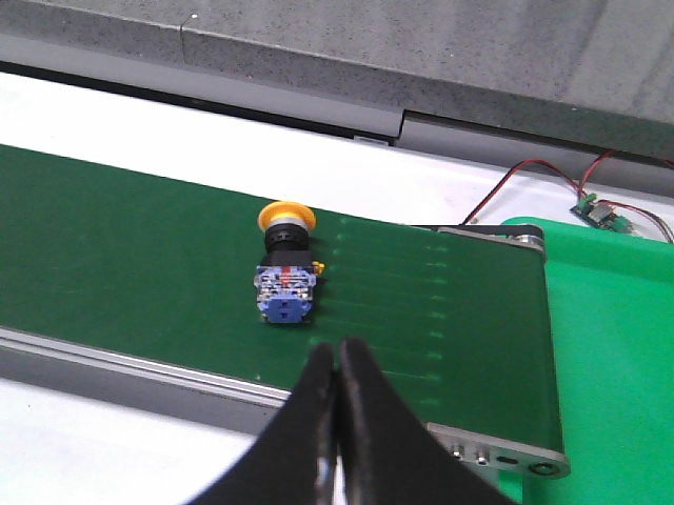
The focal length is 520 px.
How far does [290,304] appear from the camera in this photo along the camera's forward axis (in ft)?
0.982

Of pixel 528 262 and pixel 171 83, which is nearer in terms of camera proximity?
pixel 528 262

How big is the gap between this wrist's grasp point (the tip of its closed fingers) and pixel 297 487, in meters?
0.054

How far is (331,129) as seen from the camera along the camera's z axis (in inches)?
22.49

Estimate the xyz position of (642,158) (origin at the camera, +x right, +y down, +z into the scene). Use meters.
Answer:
(0.310, -0.082, 0.525)

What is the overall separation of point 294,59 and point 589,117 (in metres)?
0.279

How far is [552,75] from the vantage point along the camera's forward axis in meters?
0.508

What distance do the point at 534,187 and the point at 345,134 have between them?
0.206m

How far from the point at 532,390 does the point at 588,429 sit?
3.61 inches

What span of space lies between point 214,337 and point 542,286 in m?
0.222

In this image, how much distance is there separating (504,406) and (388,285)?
0.334 feet

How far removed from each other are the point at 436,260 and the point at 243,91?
305 millimetres

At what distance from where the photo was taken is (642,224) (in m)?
0.508

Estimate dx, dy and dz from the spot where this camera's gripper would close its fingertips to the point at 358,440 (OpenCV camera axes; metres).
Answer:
(0.001, -0.003, -0.041)

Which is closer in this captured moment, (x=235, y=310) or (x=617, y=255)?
(x=235, y=310)

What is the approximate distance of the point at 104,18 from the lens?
505 mm

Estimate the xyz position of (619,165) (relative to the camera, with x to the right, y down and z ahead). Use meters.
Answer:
(0.291, -0.076, 0.532)

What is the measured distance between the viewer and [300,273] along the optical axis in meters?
0.301

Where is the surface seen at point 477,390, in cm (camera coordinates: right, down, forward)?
(8.3, 8.7, 30.0)

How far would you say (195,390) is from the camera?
0.991 feet

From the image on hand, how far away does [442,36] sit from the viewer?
1.775 ft

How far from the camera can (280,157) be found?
531 millimetres

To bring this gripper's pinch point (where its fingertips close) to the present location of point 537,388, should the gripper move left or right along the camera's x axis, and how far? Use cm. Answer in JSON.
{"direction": "right", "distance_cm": 11.6}

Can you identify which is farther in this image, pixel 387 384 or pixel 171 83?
pixel 171 83

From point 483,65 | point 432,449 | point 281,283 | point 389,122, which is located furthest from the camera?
point 389,122

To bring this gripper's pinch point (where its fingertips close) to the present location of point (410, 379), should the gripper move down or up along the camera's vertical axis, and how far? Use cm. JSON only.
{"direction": "down", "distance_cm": 4.9}

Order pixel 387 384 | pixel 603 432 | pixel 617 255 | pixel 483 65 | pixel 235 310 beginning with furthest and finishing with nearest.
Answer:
pixel 483 65 > pixel 617 255 > pixel 603 432 > pixel 235 310 > pixel 387 384
